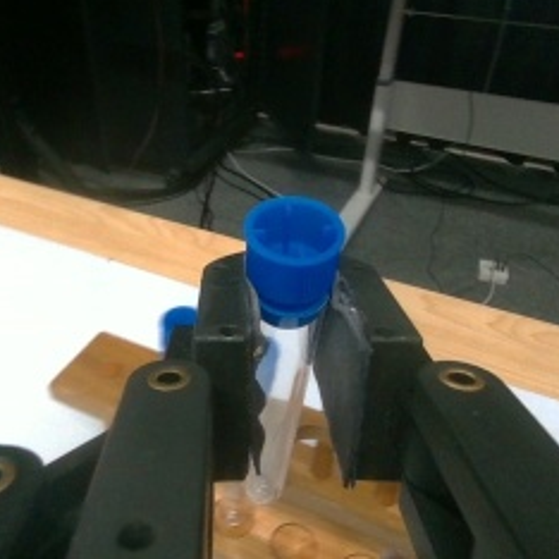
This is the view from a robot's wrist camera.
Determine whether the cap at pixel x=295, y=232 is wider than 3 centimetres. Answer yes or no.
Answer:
No.
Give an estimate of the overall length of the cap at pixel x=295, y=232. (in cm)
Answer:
The longest visible dimension of the cap at pixel x=295, y=232 is 2.2 centimetres.
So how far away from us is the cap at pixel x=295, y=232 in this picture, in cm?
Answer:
Measured from the camera, the cap at pixel x=295, y=232 is 9.2 centimetres away.
